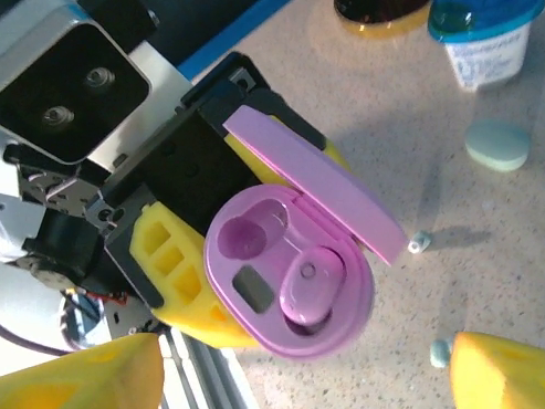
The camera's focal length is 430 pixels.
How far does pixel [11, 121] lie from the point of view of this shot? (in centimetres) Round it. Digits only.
13
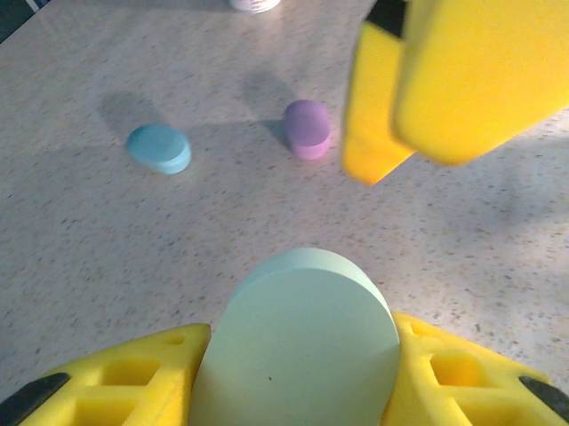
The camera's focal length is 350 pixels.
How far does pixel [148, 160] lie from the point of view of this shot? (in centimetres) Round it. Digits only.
31
